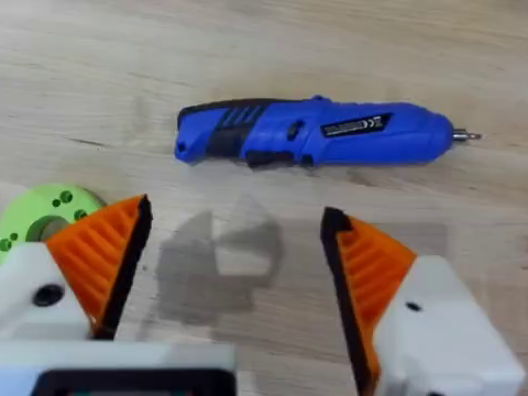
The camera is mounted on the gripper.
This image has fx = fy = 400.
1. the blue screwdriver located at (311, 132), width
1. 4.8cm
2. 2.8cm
1
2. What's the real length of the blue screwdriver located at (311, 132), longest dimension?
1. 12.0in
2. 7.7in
2
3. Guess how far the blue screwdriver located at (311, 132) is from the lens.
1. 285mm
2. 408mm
1
